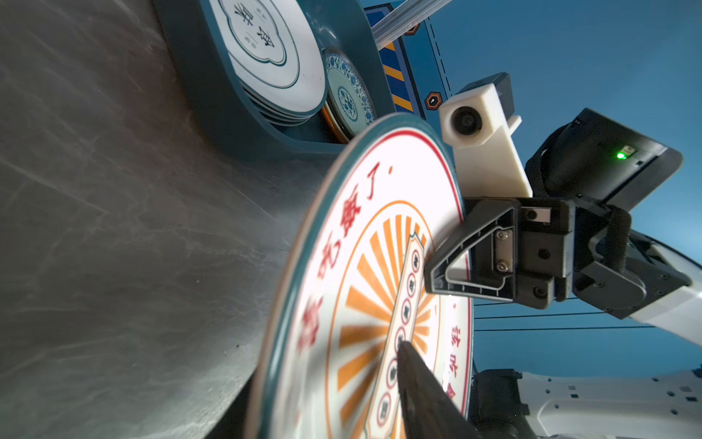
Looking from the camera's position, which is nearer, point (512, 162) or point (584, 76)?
point (512, 162)

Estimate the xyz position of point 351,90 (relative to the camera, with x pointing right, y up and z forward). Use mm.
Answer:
(0, 205, 414)

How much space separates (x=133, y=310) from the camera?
0.14 meters

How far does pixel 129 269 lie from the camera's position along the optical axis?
0.464ft

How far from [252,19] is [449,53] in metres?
0.57

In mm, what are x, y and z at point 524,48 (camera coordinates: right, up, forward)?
(392, 362, 566)

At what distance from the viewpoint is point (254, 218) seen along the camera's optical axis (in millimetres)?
222

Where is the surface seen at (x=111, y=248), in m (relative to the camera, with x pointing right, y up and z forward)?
(-0.137, -0.016, 0.137)

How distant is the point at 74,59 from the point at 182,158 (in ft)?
0.24

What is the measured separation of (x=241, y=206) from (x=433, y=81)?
0.65 meters

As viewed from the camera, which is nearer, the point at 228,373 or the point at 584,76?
the point at 228,373

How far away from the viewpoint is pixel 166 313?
0.498 ft

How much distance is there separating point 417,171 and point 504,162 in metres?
0.10

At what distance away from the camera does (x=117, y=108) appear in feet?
0.50

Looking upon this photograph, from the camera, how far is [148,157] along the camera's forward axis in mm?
161

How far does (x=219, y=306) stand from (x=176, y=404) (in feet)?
0.18

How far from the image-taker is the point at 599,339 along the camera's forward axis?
60.9cm

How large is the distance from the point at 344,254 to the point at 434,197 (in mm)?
86

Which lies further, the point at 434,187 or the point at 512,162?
the point at 512,162

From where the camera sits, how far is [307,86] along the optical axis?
0.929ft

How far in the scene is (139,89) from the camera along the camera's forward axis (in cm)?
16.6

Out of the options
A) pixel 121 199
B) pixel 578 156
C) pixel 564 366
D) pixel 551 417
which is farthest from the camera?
pixel 564 366

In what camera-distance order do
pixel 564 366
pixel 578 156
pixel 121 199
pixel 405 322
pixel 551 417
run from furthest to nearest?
pixel 564 366
pixel 551 417
pixel 578 156
pixel 121 199
pixel 405 322
